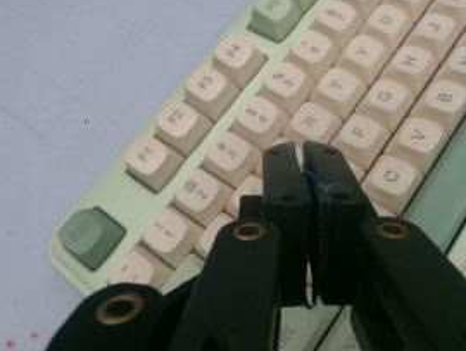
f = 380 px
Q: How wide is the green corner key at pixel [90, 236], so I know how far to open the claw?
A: About 2.0 centimetres.
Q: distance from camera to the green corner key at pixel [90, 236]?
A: About 13.8 centimetres.
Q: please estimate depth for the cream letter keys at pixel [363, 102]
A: About 14.6 centimetres.
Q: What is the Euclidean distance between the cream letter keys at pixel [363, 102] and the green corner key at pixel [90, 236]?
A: About 11.5 centimetres.
